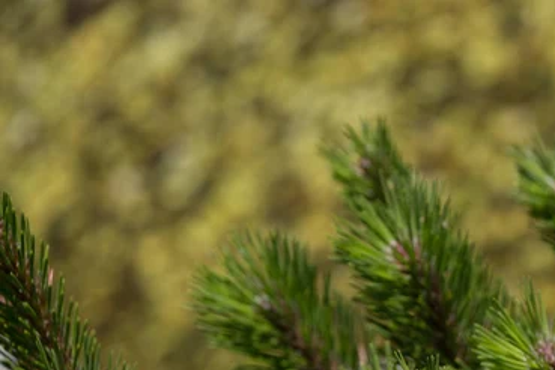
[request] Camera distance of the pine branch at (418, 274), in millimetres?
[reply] Approx. 1088 mm.
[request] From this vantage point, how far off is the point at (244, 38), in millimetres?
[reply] Approx. 2561 mm.
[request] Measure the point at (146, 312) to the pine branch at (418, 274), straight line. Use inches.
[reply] Approx. 53.6 in.
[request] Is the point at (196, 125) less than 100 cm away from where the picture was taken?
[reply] No.
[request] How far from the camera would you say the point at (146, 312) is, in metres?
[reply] Approx. 2.368 m.
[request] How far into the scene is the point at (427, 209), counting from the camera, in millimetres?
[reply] Approx. 1097 mm.
